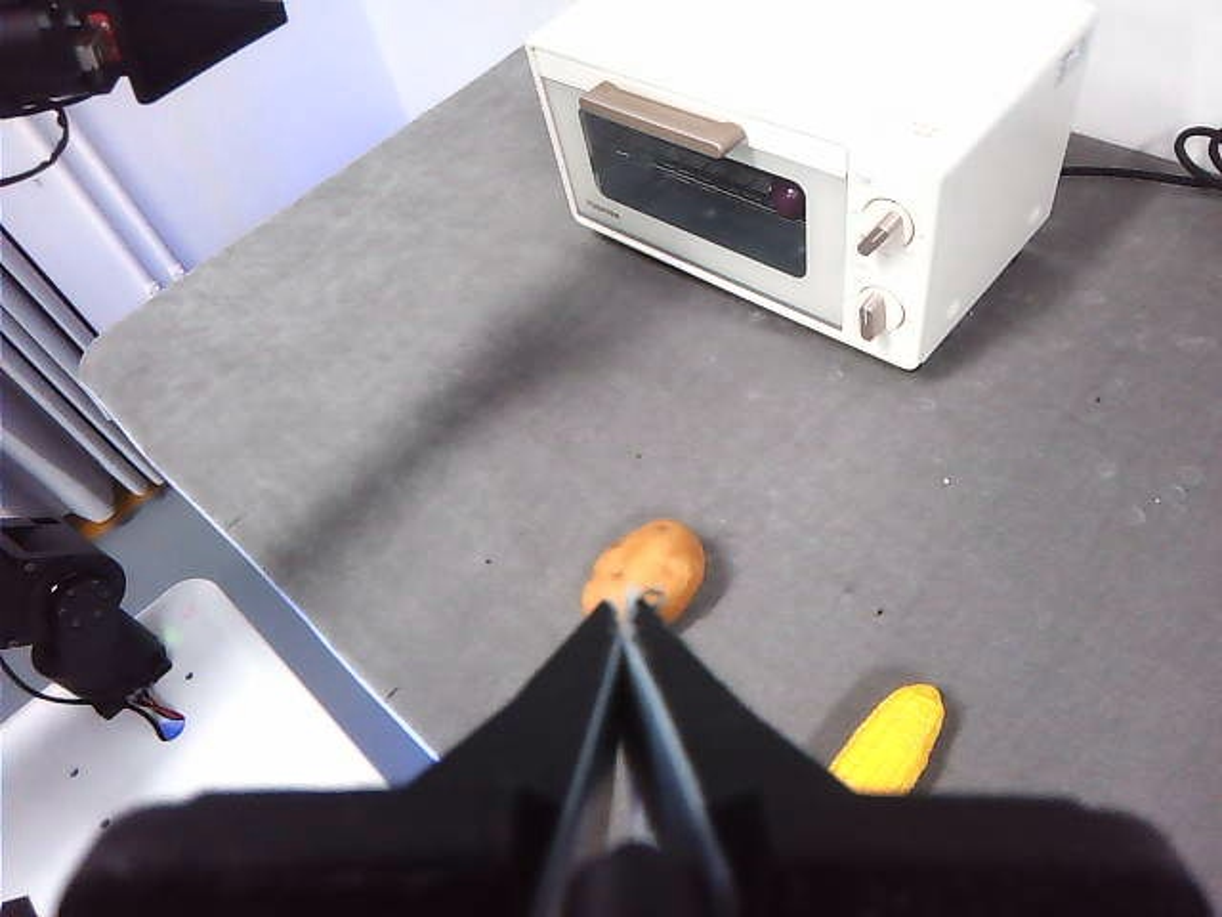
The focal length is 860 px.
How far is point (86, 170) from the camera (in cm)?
135.2
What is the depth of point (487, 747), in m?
0.086
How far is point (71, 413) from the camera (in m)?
1.516
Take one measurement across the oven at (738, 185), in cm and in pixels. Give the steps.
Actual span: about 41.0 cm
Edges: (562, 185), (1056, 185)
Span in pixels = 1056 - 562 = 494 px
